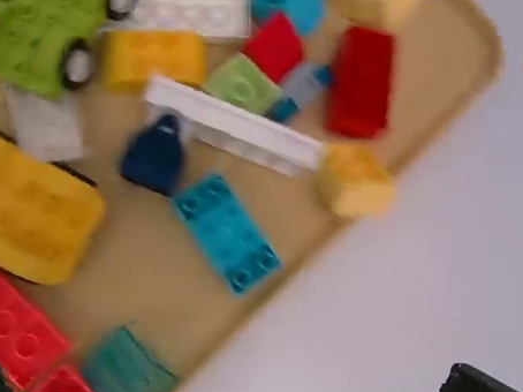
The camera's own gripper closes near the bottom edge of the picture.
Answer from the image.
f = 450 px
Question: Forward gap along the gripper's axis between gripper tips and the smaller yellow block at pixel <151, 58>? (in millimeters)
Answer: 200 millimeters

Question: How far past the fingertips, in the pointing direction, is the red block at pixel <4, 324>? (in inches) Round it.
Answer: 4 inches

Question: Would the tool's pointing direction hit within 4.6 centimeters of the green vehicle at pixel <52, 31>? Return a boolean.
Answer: False

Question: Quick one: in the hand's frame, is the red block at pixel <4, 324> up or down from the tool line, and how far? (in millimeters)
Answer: Down: 74 millimeters

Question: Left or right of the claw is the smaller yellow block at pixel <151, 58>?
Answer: Left

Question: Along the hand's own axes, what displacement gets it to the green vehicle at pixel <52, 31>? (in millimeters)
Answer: Left: 88 millimeters; up: 60 millimeters; forward: 181 millimeters

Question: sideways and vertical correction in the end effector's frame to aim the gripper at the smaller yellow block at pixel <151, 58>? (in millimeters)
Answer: Left: 40 millimeters; up: 45 millimeters

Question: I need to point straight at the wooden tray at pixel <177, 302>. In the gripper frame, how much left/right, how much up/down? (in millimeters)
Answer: Left: 25 millimeters; down: 79 millimeters

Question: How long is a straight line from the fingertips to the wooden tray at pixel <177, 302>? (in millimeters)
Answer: 163 millimeters

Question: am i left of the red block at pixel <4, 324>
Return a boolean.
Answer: False

